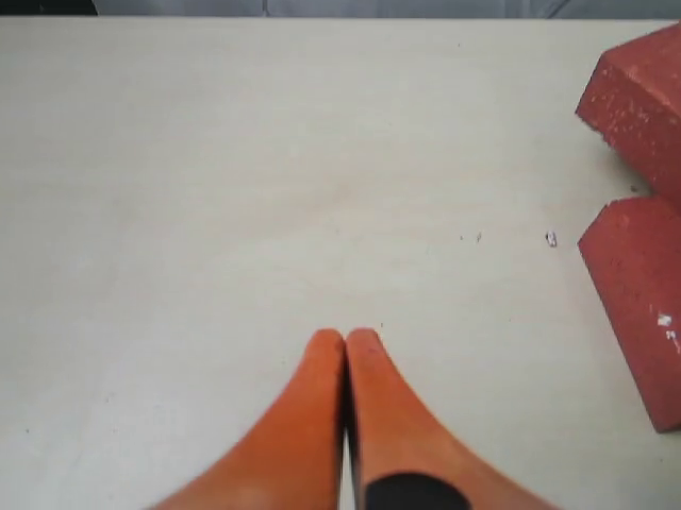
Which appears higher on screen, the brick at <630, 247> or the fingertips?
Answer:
The brick at <630, 247> is higher in the 2D image.
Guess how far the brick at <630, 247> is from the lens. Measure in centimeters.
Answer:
Close to 28 cm.
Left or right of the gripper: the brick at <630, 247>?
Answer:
It's right for the brick at <630, 247>.
